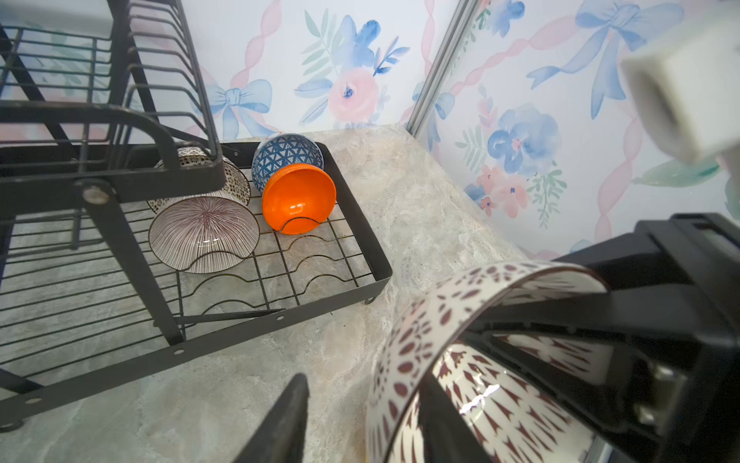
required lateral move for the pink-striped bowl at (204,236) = Left
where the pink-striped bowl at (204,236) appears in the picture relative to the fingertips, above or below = Above
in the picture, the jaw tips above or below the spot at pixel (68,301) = Below
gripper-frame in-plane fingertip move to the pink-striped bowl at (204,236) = Left: 8.3 inches, down: 2.7 inches
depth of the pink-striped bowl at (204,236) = 13.7 inches
